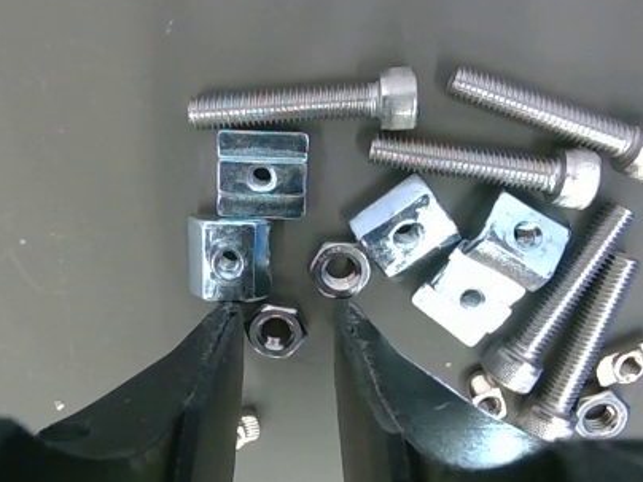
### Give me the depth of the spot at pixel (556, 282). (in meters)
The spot at pixel (556, 282) sits about 0.146 m away.

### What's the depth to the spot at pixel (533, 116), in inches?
The camera is 5.2 in from the spot at pixel (533, 116).

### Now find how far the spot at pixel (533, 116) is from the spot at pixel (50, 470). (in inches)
Somewhere around 4.7 in.

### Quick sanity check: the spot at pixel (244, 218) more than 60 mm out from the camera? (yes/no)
Yes

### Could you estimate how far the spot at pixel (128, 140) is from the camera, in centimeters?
Maybe 13.7 cm.

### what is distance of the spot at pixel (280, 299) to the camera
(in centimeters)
About 15.0 cm from the camera.

